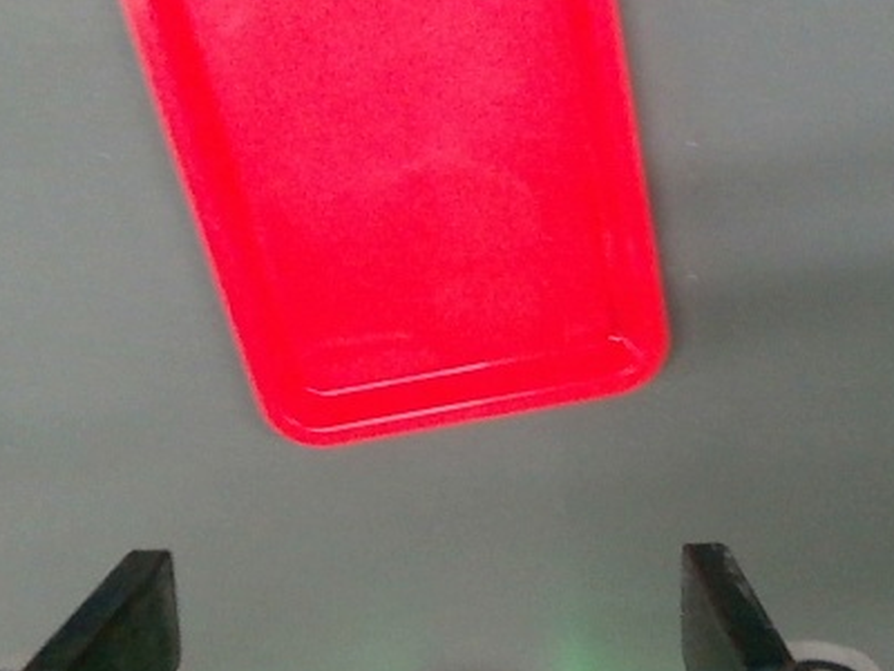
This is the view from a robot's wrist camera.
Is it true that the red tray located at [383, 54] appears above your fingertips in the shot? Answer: yes
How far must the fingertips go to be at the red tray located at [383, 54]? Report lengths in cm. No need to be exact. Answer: 40cm
